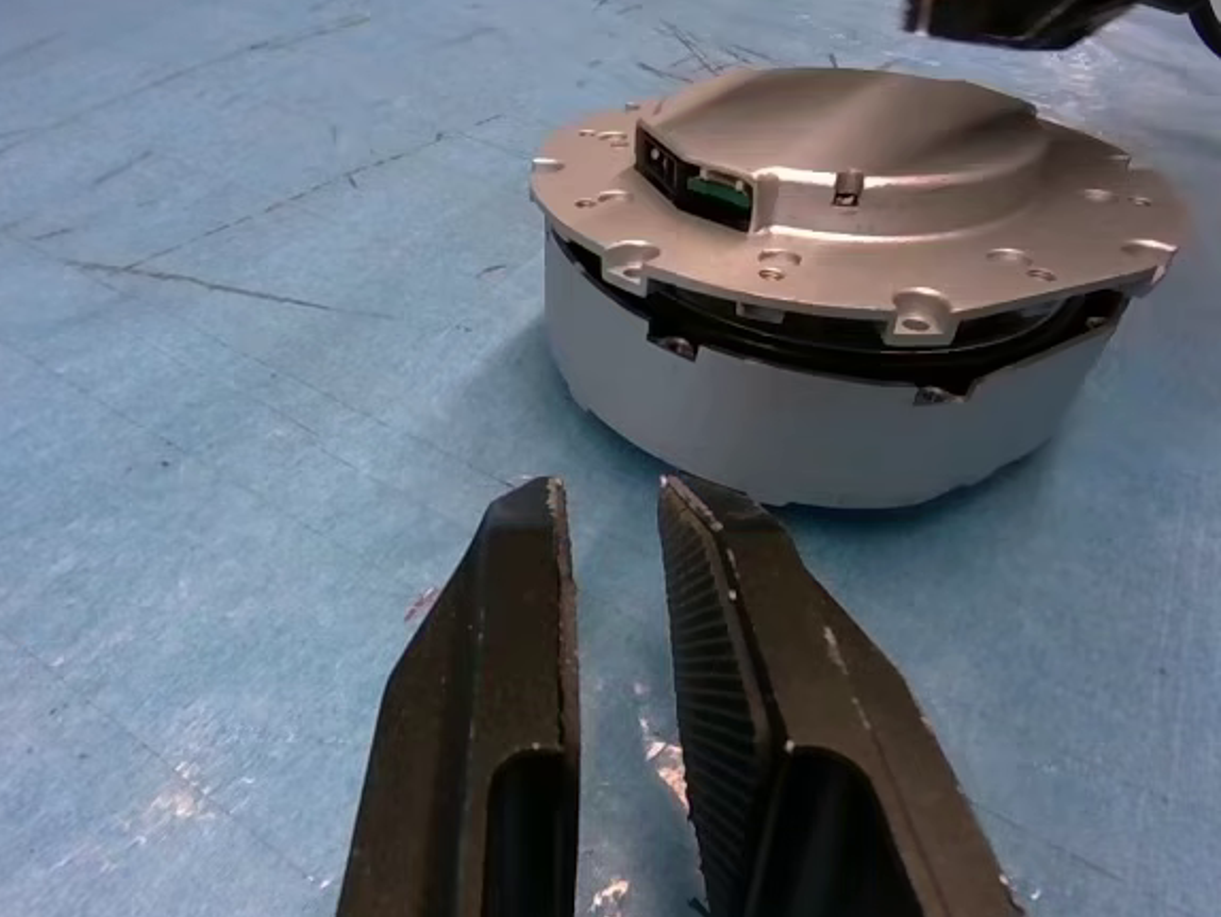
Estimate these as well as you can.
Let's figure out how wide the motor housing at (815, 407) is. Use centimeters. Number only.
8.6
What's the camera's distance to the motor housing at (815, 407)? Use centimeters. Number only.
11.5
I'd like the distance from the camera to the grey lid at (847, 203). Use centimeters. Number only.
11.4
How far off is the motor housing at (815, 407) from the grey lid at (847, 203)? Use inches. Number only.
1.1
